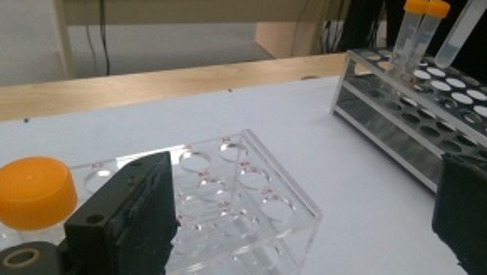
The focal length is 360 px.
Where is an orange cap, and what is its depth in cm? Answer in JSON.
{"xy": [32, 190], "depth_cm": 10.0}
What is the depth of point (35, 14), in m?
2.229
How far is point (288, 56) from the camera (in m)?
2.013
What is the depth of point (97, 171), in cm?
18.2
